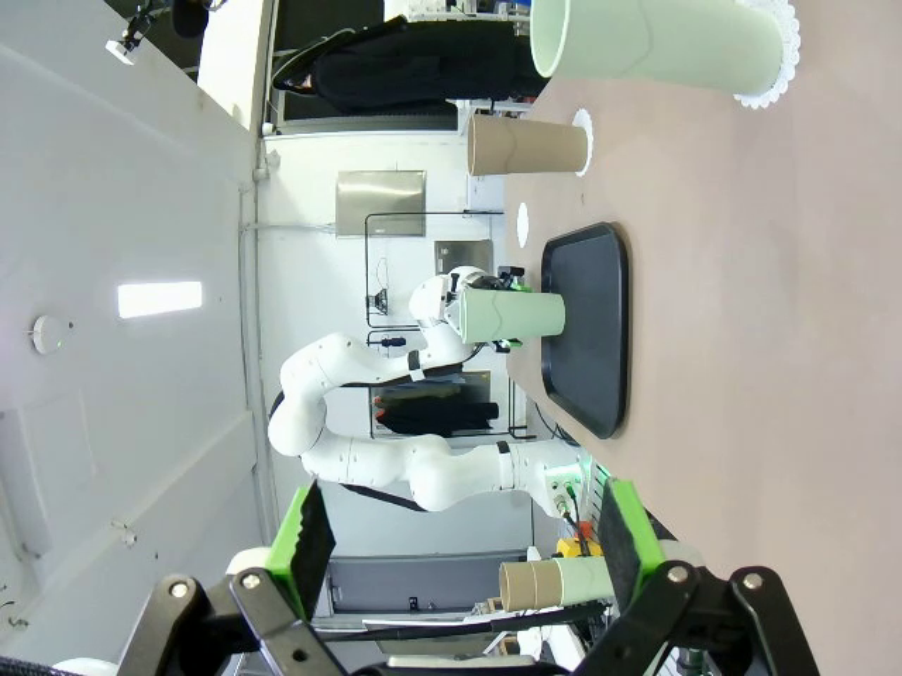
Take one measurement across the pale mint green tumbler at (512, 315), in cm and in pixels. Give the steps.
Real size ≈ 7.1 cm
Edges: (512, 292), (512, 338)
Size in the image = 338 - 292 = 46 px
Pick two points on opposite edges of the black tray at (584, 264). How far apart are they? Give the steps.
Real size ≈ 26.3 cm
Edges: (584, 228), (584, 426)
Size in the image = 426 - 228 = 198 px
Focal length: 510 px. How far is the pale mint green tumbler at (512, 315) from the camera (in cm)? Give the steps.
Distance = focal length × real size / size in the image = 510 × 7.1 / 46 = 78.7 cm
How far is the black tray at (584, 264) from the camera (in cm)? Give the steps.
Distance = focal length × real size / size in the image = 510 × 26.3 / 198 = 67.7 cm
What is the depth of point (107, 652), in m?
1.59
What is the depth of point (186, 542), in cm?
265.2
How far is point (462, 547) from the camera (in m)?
4.57
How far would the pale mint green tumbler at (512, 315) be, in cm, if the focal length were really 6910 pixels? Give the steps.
Distance = focal length × real size / size in the image = 6910 × 7.1 / 46 = 1066.5 cm
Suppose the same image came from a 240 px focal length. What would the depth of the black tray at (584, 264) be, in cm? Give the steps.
Distance = focal length × real size / size in the image = 240 × 26.3 / 198 = 31.9 cm
